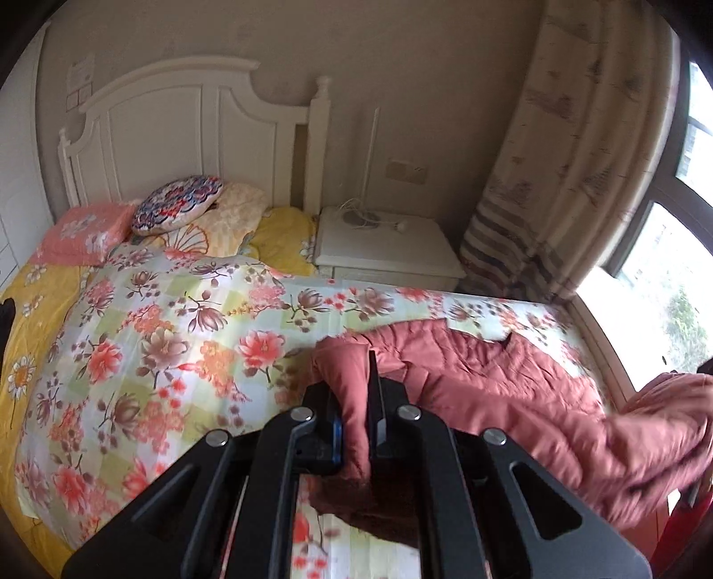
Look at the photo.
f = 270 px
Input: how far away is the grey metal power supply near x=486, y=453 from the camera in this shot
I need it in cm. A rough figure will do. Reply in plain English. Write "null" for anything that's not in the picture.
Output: null
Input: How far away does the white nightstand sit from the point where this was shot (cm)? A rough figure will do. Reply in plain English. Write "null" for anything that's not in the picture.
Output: The distance from the camera to the white nightstand is 98 centimetres.
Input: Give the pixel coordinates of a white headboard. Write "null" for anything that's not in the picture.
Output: x=178, y=134
